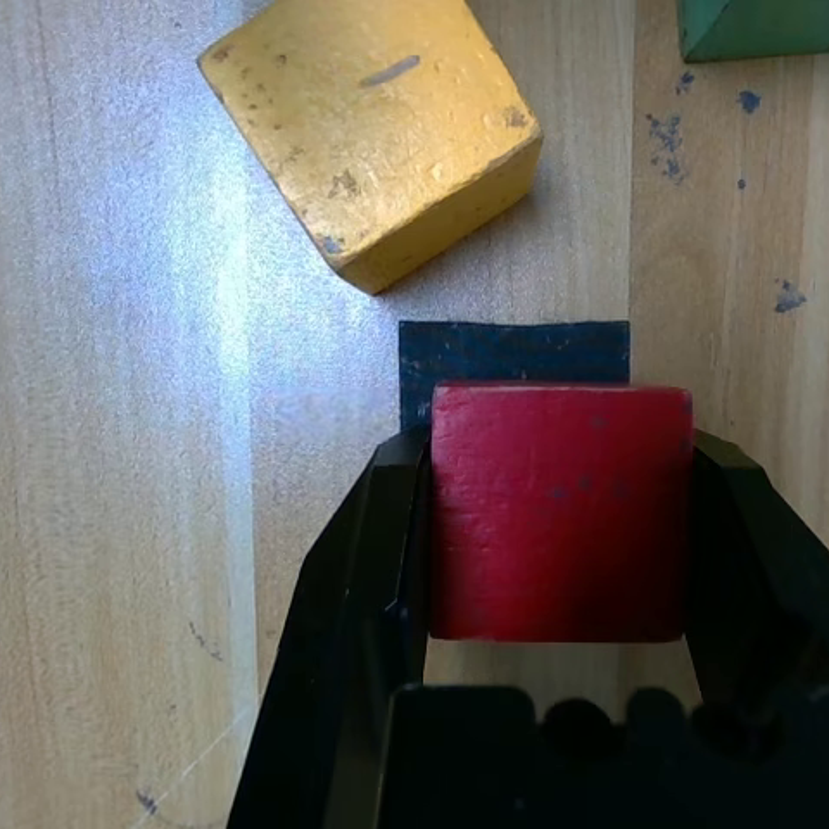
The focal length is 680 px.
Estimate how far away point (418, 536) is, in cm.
10.1
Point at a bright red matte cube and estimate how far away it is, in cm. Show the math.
Location: (558, 512)
Opposite edges: (559, 640), (562, 383)
Span in the image = √((562 - 559)² + (640 - 383)²) = 257 px
Actual span ≈ 4.2 cm
Distance = focal length × actual span / span in the image = 680 × 4.2 / 257 = 11.1 cm
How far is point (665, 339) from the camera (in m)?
0.147
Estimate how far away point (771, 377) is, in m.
0.148
